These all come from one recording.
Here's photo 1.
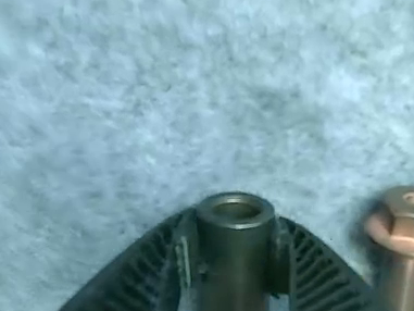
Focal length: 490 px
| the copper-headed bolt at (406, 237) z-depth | 4in |
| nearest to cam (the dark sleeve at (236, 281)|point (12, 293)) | the dark sleeve at (236, 281) |
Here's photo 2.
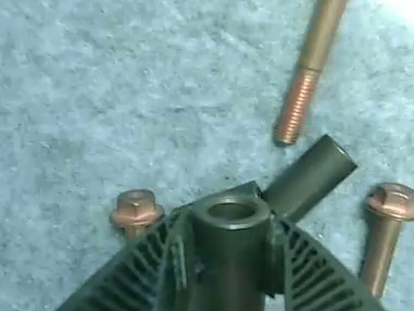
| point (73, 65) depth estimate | 8in |
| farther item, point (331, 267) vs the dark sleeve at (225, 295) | the dark sleeve at (225, 295) |
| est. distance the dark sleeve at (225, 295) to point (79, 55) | 4in |
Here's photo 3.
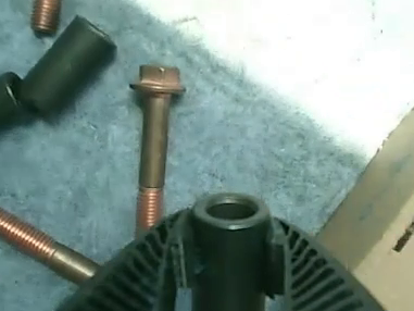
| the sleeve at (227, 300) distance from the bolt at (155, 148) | 3in |
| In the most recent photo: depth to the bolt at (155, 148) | 7in |
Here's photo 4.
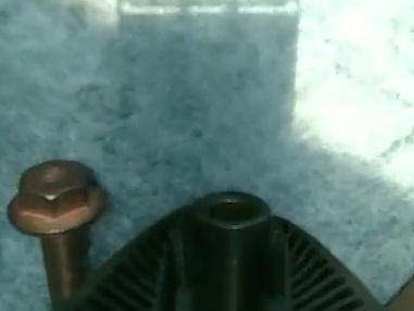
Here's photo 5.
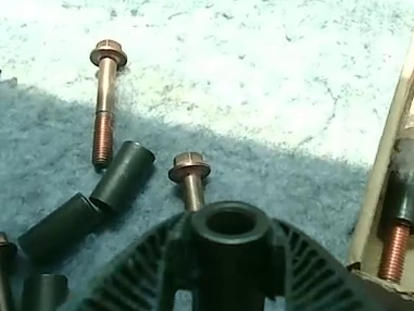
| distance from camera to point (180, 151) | 10in |
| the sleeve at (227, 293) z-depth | 5in |
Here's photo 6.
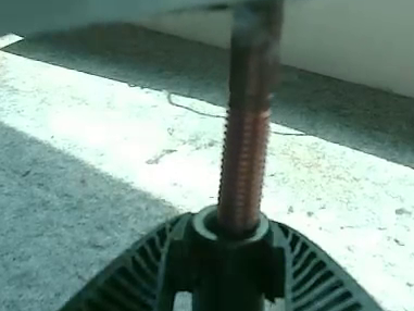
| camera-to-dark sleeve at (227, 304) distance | 5in |
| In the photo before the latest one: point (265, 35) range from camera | 11in |
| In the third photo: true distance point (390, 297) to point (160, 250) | 5in |
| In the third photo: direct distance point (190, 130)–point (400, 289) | 4in |
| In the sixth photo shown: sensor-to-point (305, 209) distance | 13in |
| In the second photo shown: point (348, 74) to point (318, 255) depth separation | 3in |
